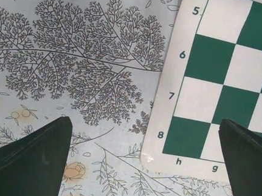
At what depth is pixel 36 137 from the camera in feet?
0.37

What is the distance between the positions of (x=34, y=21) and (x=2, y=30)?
0.082 feet

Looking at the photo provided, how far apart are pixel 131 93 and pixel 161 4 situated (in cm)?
7.7

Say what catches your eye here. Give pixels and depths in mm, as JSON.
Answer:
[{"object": "floral tabletop", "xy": [43, 51], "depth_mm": 213}]

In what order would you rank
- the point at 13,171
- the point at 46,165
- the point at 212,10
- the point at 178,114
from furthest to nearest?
the point at 178,114 → the point at 212,10 → the point at 46,165 → the point at 13,171

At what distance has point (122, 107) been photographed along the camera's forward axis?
0.23m

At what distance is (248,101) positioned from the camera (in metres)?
0.23

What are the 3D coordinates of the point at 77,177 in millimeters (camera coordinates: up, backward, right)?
(-73, -245, -48)

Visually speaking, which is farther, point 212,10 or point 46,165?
point 212,10

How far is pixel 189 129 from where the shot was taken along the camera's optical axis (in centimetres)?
23.7

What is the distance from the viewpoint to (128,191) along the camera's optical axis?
0.25m

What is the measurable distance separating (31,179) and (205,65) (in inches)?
6.59

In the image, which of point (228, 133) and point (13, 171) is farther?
point (228, 133)

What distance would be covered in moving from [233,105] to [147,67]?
0.285ft

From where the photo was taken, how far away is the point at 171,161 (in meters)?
0.24

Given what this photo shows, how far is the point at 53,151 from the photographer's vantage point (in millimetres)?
124

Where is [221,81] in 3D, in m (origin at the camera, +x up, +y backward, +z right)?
(0.015, -0.226, 0.081)

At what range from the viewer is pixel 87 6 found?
20.5 cm
